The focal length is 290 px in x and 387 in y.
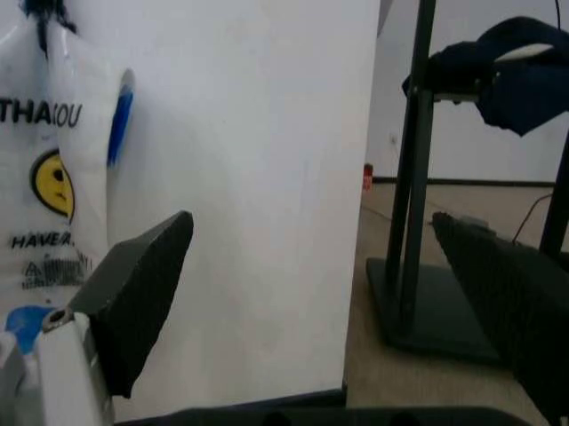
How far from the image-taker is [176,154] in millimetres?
479

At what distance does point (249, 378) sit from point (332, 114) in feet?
1.419

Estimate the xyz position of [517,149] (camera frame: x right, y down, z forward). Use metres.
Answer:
(2.081, -0.444, 2.521)

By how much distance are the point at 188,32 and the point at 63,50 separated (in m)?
0.167

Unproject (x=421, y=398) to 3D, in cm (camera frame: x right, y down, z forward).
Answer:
(34.9, 34.3, 71.7)

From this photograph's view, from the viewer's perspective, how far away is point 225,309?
55.7 cm

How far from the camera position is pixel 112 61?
36.3 centimetres

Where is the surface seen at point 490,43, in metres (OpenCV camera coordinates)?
(0.603, -0.375, 0.827)

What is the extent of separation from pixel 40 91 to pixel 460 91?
951 mm

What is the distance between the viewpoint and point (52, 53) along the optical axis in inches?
15.06

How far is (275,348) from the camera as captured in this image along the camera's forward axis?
1.971 feet

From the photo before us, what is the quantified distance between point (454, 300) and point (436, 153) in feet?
5.743

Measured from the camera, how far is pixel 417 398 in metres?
0.720

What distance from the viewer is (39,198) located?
444 mm

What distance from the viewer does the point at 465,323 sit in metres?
0.869

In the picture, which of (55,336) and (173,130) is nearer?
(55,336)

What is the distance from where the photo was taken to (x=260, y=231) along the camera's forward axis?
1.775 feet

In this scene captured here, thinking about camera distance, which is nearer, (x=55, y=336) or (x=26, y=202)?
(x=55, y=336)

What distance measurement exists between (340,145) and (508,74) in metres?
0.546

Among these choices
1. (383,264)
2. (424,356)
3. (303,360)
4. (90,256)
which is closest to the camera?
(90,256)

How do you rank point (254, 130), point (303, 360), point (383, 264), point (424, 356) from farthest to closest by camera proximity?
1. point (383, 264)
2. point (424, 356)
3. point (303, 360)
4. point (254, 130)

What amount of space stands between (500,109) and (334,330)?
596 mm
